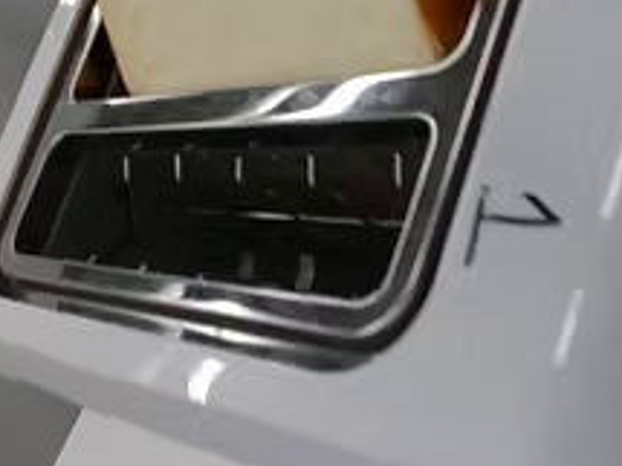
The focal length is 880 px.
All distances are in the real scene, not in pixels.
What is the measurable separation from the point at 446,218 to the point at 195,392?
0.07 m

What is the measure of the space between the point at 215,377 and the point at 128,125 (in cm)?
9.4

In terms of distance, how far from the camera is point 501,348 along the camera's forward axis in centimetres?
13.6

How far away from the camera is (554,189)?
0.14 metres

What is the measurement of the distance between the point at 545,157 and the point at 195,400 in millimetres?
85

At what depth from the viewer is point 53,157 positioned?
261 millimetres

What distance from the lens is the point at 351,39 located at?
7.46 inches

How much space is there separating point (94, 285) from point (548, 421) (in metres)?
0.13

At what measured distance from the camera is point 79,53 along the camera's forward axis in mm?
270

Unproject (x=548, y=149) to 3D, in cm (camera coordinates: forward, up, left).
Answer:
(14.5, 1.4, -3.9)

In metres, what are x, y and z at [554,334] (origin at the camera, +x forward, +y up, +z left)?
(0.132, -0.015, -0.036)

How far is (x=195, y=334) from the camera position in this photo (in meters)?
0.19

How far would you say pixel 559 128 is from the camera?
0.14 m

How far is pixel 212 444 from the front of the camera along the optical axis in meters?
0.19

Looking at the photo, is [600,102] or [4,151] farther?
[4,151]

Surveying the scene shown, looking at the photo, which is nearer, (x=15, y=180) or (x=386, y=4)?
(x=386, y=4)

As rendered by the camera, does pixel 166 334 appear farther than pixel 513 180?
Yes

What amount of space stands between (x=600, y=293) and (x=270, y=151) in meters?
0.10

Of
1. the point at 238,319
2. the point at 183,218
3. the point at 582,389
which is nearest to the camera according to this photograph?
the point at 582,389

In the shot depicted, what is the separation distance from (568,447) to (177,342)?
90 mm

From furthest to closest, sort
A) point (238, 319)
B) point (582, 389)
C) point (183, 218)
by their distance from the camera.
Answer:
point (183, 218) → point (238, 319) → point (582, 389)

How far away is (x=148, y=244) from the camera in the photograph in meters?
0.28

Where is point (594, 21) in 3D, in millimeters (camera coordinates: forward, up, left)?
(149, 35, -47)
